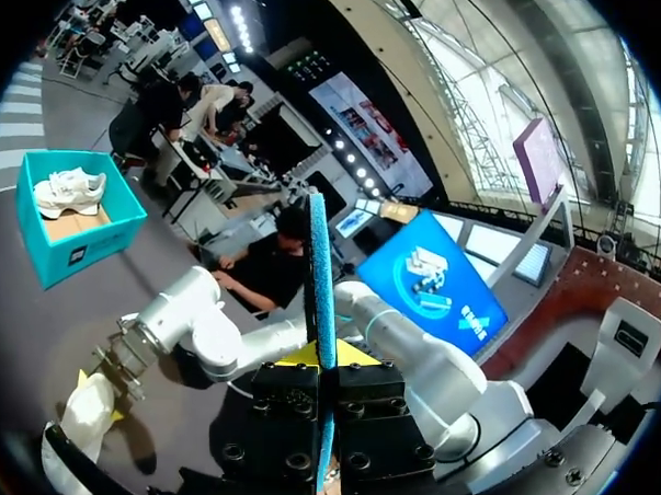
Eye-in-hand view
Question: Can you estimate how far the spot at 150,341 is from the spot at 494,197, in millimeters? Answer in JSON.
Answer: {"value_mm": 6122}

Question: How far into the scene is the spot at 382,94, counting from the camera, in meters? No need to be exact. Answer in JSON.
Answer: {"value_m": 4.99}

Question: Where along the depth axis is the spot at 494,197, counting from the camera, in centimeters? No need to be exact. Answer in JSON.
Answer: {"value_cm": 446}

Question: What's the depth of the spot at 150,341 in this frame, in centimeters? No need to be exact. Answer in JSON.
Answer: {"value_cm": 29}

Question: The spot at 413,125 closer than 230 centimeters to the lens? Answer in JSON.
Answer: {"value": false}

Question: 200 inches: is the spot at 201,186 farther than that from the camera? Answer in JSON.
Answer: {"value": false}

